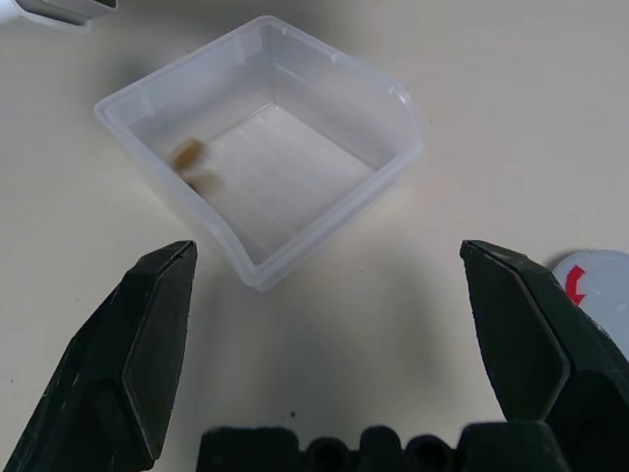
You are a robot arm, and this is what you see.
Give me the range from the camera to pixel (628, 422). Round it.
7 centimetres
Estimate how far from the lens pixel (135, 397) is. Round it.
7 centimetres
How much is the distance from pixel (135, 397) to pixel (550, 391)? Round it.
7 centimetres
